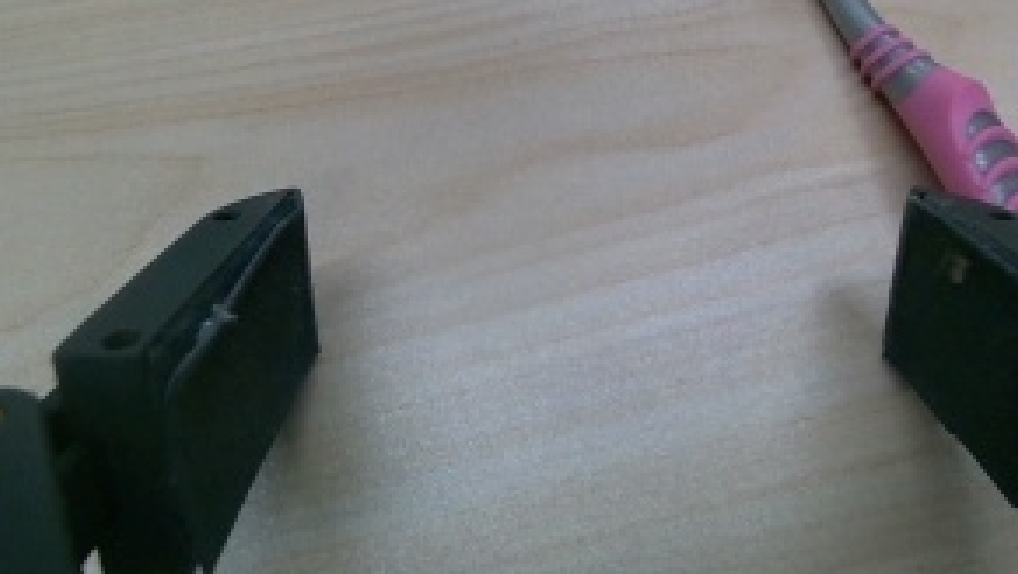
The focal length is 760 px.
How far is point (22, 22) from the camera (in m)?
0.128
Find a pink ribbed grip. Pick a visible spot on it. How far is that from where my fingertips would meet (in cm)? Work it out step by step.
Where the fingertips would meet: pixel (593, 236), depth: about 11.4 cm
Pink ribbed grip: pixel (984, 169), depth: about 10.3 cm
Ahead = object depth - fingertip depth = 10.3 - 11.4 = -1.1 cm
Right of the fingertips: about 5.3 cm
Down from the fingertips: about -1.0 cm
Total distance = sqrt(ahead^2 + right^2 + down^2) = sqrt((-1.1)^2 + 5.3^2 + (-1.0)^2) = 5.5 cm
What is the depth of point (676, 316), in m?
0.105
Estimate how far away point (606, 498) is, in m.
0.094
